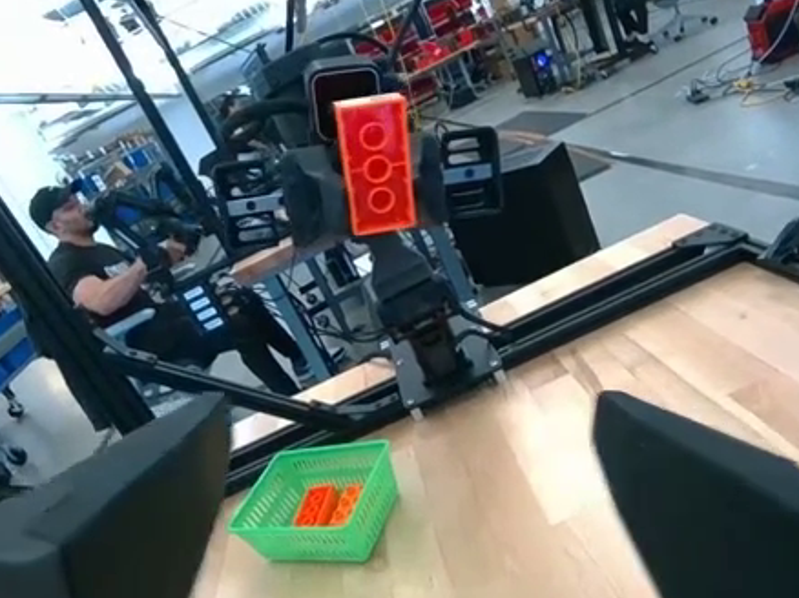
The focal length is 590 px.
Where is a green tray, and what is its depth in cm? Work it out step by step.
Location: (265, 522)
Opposite edges: (243, 501), (396, 501)
Size in the image = 396 − 243 = 153 px
Physical size ≈ 15.6 cm
Depth = focal length × physical size / size in the image = 590 × 15.6 / 153 = 60.2 cm
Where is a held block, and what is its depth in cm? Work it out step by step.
Location: (374, 161)
Opposite edges: (369, 97), (386, 233)
Size in the image = √((386 − 369)² + (233 − 97)²) = 137 px
Physical size ≈ 6.9 cm
Depth = focal length × physical size / size in the image = 590 × 6.9 / 137 = 29.7 cm
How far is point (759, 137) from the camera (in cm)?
299.7
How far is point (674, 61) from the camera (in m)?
5.065
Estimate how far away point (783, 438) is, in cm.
44.1
